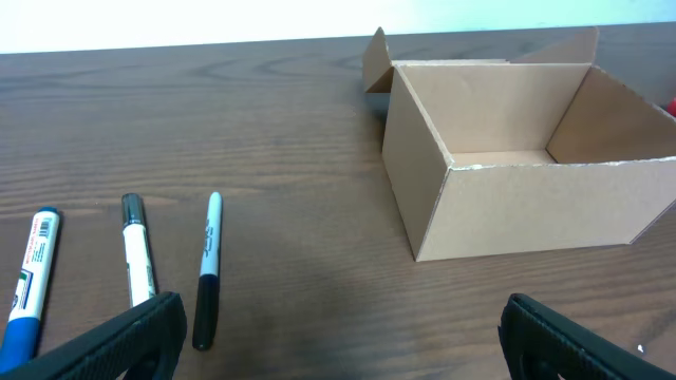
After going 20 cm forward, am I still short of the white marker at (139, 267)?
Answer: No
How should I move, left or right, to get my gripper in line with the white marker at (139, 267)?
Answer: Left, I think.
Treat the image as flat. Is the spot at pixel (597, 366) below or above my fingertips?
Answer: In the image, the spot at pixel (597, 366) is below the fingertips.
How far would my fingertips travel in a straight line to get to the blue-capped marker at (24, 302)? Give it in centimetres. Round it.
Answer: About 24 cm straight-line.
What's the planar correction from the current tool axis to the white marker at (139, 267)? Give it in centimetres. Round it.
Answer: Move the gripper 14 cm left and 8 cm down.
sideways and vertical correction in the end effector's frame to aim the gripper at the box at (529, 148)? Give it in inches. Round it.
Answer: Aligning the claw with the box at (529, 148) in gripper coordinates takes 8 in right and 2 in down.
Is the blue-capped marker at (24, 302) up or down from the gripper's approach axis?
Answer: You'd move down.
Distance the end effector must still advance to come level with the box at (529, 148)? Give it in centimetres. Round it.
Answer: I'd say 30 cm.
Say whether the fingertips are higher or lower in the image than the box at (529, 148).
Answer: In the image, the fingertips appear lower than the box at (529, 148).
